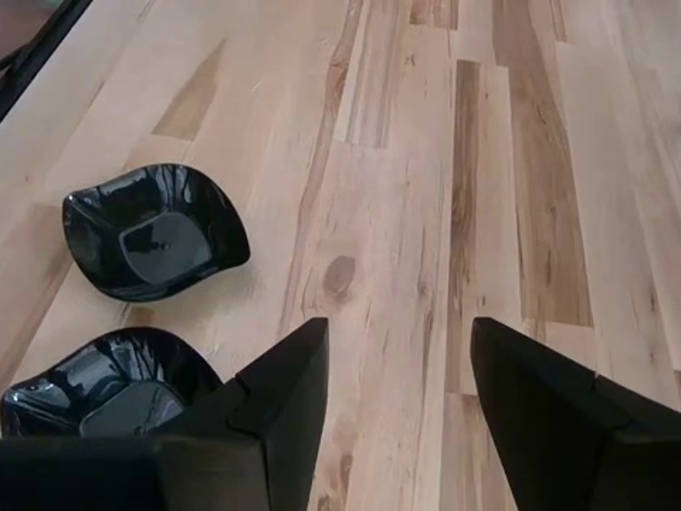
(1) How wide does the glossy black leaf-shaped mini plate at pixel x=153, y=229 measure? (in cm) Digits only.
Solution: 8.6
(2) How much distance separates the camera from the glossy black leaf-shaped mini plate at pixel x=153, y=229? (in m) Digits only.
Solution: 0.277
